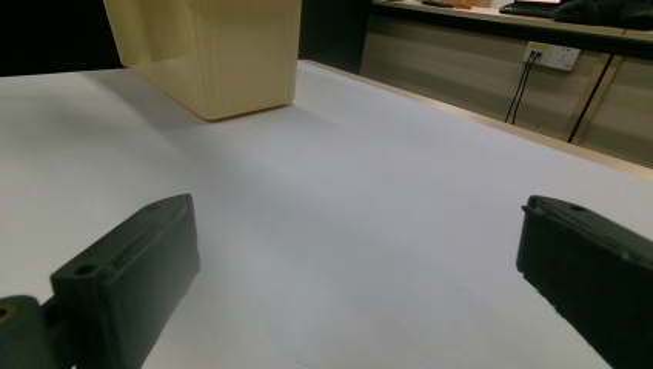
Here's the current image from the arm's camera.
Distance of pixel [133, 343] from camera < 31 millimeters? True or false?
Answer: False.
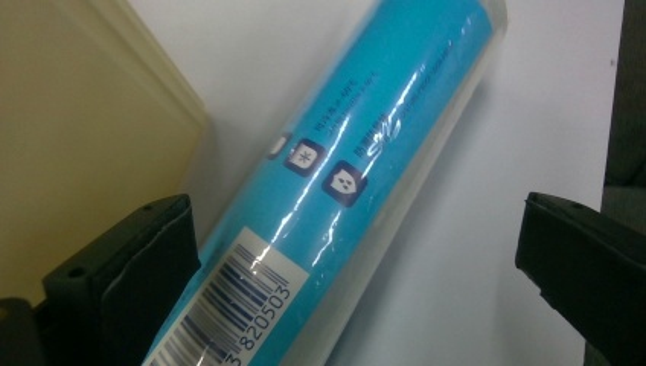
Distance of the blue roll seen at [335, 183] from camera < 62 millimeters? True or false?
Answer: False.
